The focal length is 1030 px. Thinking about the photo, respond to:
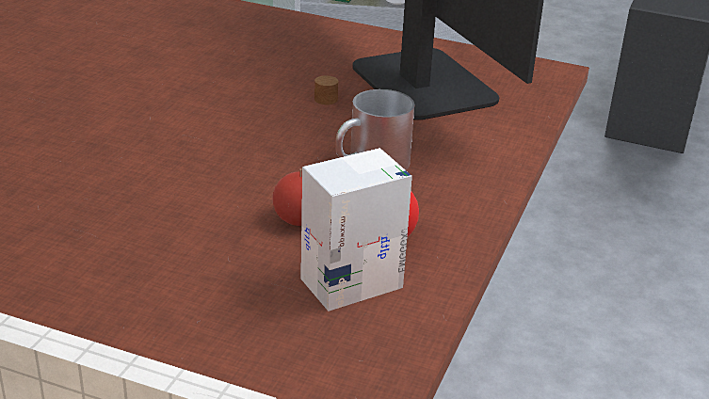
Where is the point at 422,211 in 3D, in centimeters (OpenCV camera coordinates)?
(8.8, 1.5, 133.6)

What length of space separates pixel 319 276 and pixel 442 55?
697 mm

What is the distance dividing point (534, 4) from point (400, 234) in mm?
391

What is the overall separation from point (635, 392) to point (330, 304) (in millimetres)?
1084

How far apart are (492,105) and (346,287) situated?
564mm

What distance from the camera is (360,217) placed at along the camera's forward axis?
1105 mm

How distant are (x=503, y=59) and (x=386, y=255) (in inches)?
16.19

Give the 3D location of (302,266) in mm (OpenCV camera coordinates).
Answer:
(-60, 78, 1186)

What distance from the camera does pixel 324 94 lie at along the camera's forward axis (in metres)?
1.57

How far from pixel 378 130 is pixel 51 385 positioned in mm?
819

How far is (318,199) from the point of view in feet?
3.61

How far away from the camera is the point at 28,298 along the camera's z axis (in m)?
1.15

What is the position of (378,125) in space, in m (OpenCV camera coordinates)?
(0.031, -0.098, 1.366)

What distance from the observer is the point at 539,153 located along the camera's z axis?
1480mm

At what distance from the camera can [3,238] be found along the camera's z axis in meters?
1.25

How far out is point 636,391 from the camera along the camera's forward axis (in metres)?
2.03

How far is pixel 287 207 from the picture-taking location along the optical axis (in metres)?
1.26

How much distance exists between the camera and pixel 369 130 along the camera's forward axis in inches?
54.08
